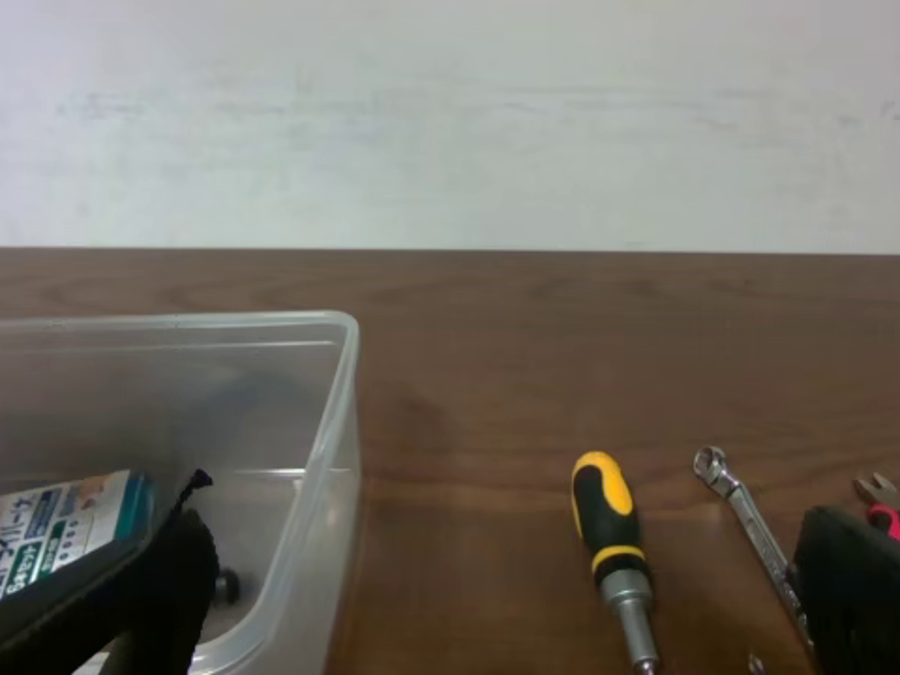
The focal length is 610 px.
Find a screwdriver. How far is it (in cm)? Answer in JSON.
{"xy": [602, 499], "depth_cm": 28.9}
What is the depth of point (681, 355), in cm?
44.8
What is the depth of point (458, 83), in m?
0.540
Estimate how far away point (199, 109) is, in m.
0.564
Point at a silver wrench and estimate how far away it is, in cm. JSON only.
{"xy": [711, 467], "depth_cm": 33.9}
